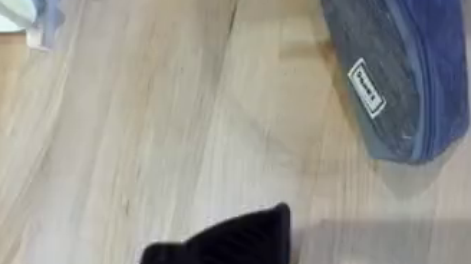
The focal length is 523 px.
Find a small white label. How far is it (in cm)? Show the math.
Pixel: (366, 86)
Endpoints: (353, 63), (378, 111)
Span in the image = √((378 - 353)² + (111 - 63)²) = 54 px
Physical span ≈ 3.8 cm
Depth = focal length · physical span / span in the image = 523 · 3.8 / 54 = 36.8 cm
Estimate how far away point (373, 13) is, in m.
0.323
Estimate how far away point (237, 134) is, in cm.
41.3
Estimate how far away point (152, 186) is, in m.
0.420
